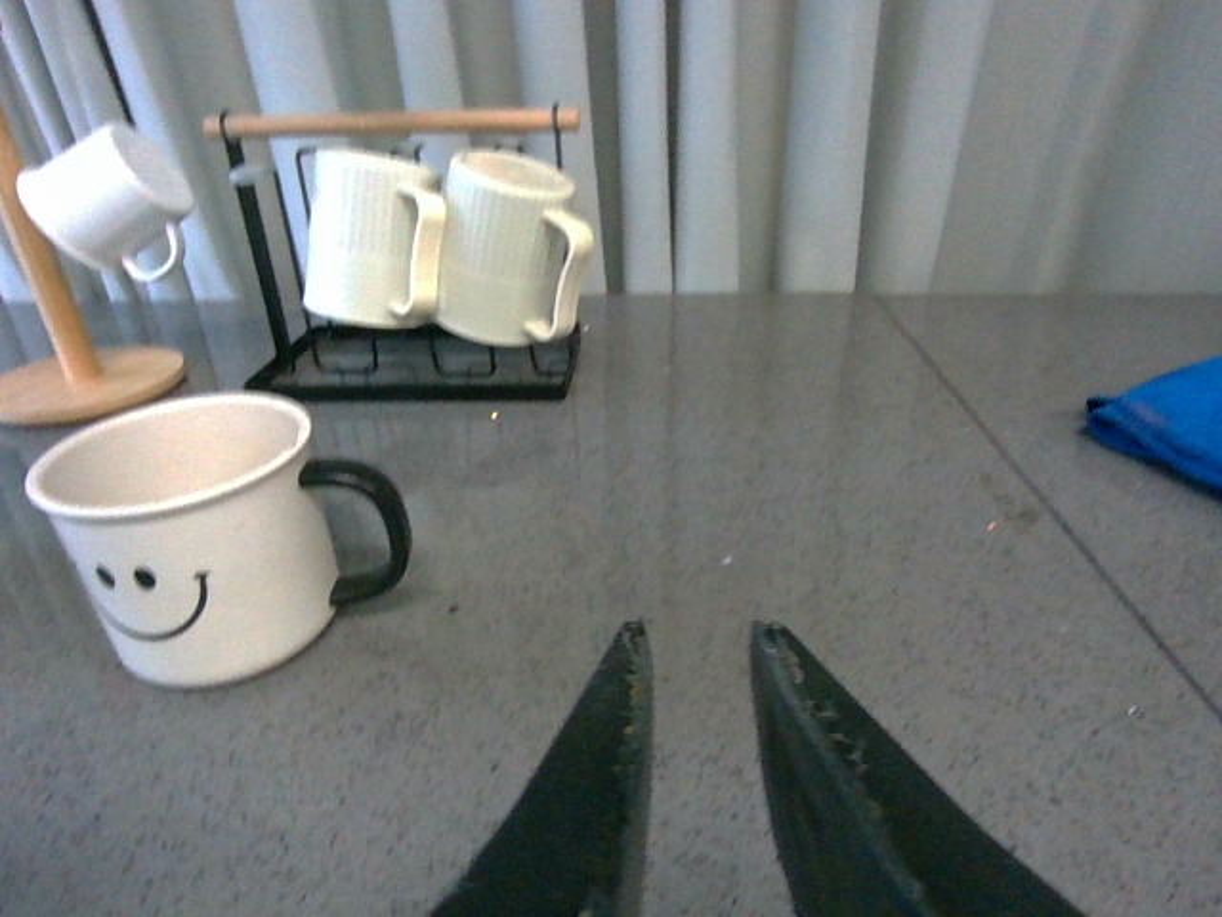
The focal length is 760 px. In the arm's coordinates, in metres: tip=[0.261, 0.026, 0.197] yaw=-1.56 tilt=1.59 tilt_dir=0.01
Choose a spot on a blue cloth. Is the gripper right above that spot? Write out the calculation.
Blue cloth: pixel (1163, 423)
Going straight down, the gripper lands: below the picture
Error right in the picture ≈ 0.277 m
Error up in the picture ≈ 0.288 m
Picture right, in the arm's axes = (cos(yaw), sin(yaw)) = (cos(-1.56), sin(-1.56)) = (0.011, -1.000)
Picture up, in the arm's axes = (-sin(yaw), cos(yaw)) = (1.000, 0.011)
Move = error right × picture right + error up × picture up = 0.277 × (0.011, -1.000) + 0.288 × (1.000, 0.011) = (0.291, -0.274) m
Target = tip + move = (0.261, 0.026) + (0.291, -0.274) = (0.552, -0.248) m
Distance to move = √(0.291² + (-0.274)²) = 0.400 m
Lined up (within 0.02 m)? 0.400 ≥ 0.02, so no
